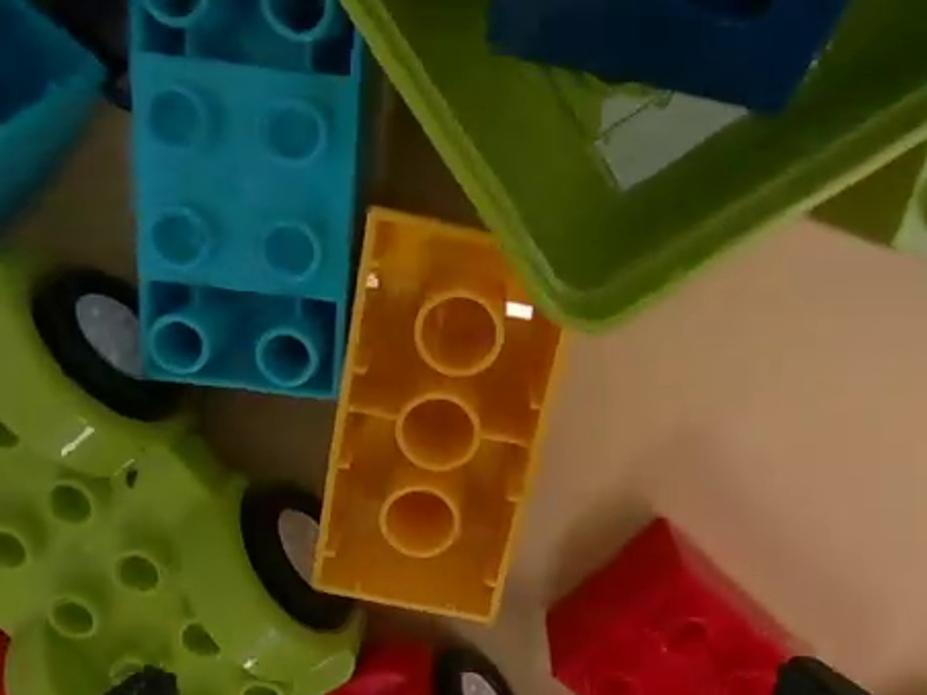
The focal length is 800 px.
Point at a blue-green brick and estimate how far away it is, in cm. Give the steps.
Pixel: (245, 165)
Endpoints: (133, 162), (361, 158)
Size in the image = sqrt((361 - 133)^2 + (162 - 158)^2) = 228 px
Actual size ≈ 3.3 cm
Distance from the camera = focal length * actual size / size in the image = 800 * 3.3 / 228 = 11.6 cm
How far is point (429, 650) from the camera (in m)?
0.160
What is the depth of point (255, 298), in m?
0.126
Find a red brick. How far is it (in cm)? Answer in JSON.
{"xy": [673, 673], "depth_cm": 15.0}
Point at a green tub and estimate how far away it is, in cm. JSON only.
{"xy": [599, 267], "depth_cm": 10.0}
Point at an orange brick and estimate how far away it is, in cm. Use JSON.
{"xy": [437, 417], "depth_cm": 13.3}
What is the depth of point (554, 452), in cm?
15.6
